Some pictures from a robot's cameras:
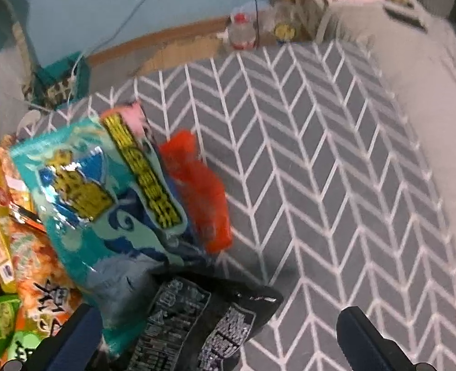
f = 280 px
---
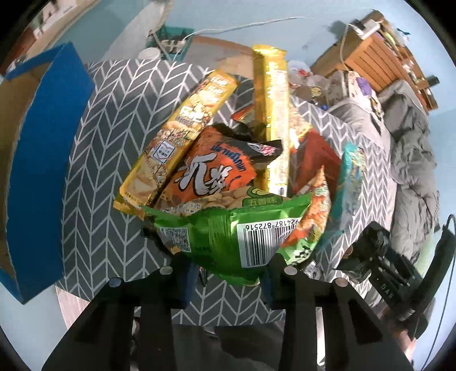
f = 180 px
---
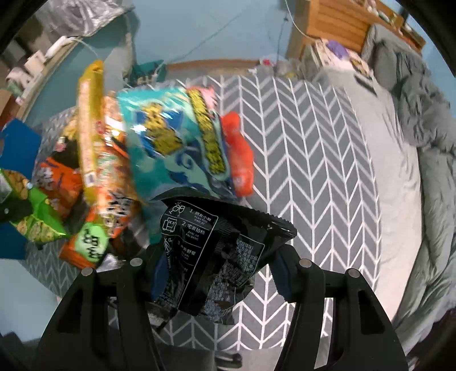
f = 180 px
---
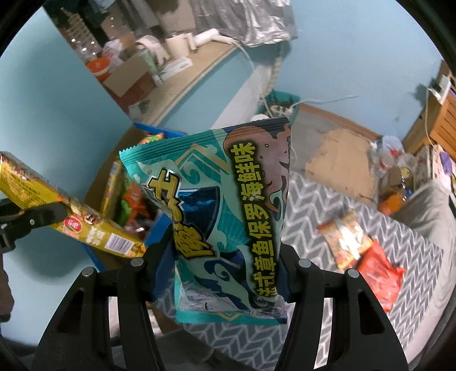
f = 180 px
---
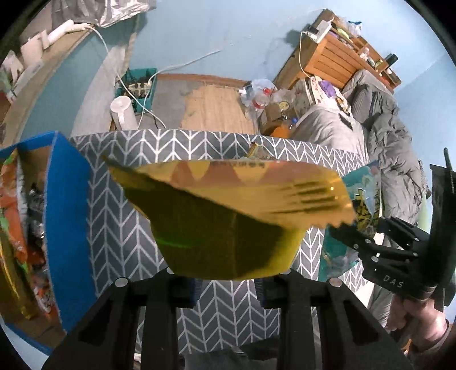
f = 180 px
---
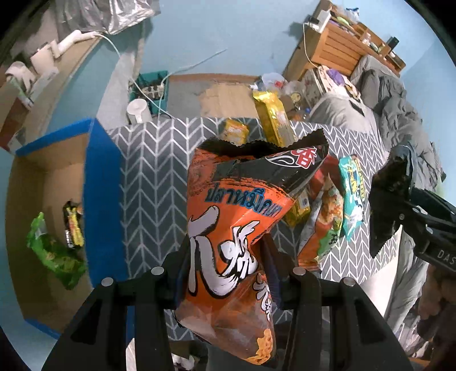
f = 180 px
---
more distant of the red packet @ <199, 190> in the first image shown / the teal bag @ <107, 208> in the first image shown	the red packet
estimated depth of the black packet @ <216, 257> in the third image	8.7 cm
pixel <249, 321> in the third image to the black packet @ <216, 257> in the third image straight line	14.2 cm
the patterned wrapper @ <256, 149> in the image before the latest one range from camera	26.5 cm
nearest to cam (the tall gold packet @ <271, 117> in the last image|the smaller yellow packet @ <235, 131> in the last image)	the tall gold packet
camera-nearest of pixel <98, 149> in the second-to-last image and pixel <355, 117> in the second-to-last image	pixel <98, 149> in the second-to-last image
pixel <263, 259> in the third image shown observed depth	8.7 cm
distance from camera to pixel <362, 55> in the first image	28.3 cm
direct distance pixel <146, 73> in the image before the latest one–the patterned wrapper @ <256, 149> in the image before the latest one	125.5 cm
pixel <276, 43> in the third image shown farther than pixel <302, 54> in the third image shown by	12.7 cm
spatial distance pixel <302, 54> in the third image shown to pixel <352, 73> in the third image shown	38.6 cm
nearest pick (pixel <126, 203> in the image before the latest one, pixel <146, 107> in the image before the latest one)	pixel <126, 203> in the image before the latest one
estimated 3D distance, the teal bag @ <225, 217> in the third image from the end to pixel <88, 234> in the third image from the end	14.9 cm
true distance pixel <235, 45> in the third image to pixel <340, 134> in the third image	121.0 cm
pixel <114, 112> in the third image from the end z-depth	38.5 cm
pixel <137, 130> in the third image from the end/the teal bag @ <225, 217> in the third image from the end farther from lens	pixel <137, 130> in the third image from the end
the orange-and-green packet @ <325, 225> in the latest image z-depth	24.1 cm
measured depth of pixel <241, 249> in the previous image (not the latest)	5.1 cm
